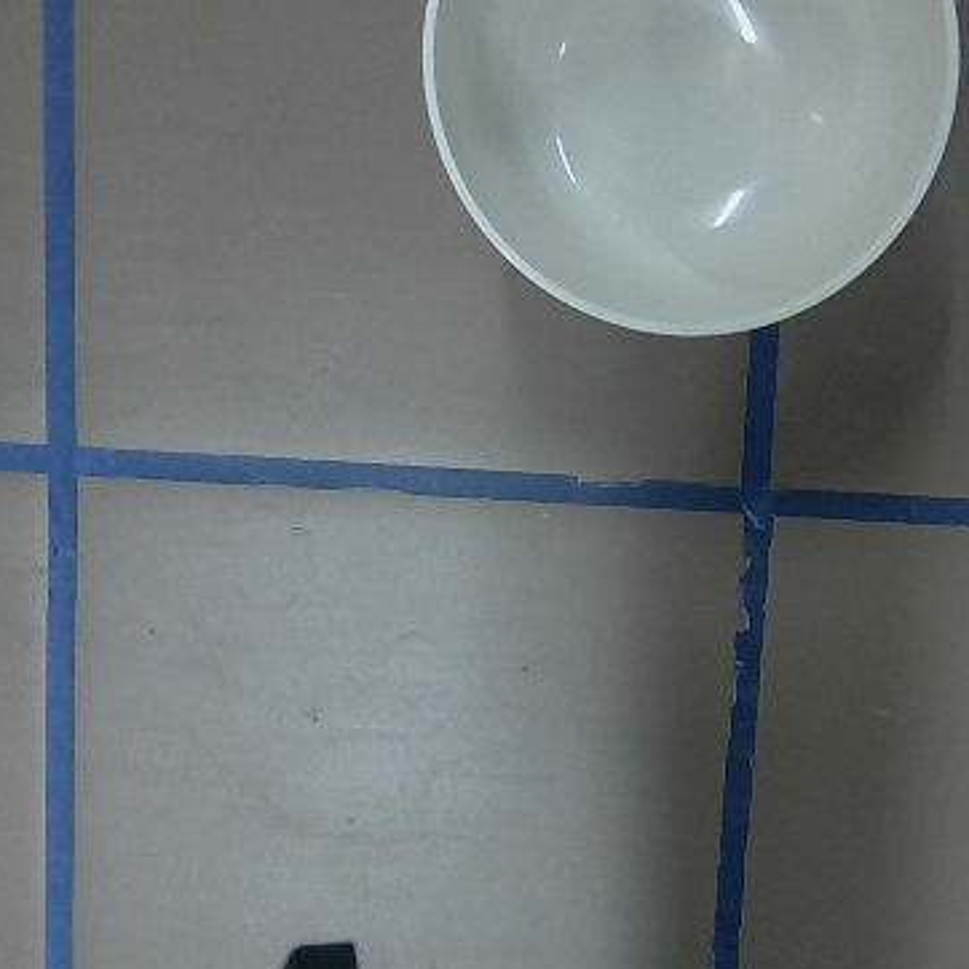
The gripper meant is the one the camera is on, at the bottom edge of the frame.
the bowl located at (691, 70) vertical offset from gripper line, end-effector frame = up by 17.7 centimetres
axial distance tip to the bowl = 27.5 centimetres
